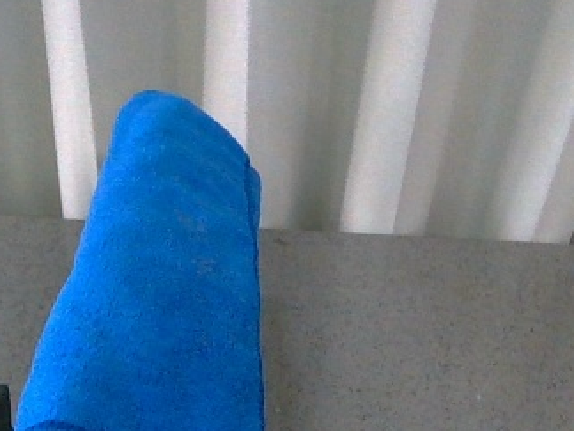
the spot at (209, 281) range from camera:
13.9 inches.
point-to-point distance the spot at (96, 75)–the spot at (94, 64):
0.4 inches.
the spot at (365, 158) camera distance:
27.4 inches.
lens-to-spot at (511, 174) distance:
28.6 inches.
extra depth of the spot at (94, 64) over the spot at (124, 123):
6.5 inches.
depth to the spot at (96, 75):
25.1 inches.
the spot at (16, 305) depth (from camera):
22.3 inches.
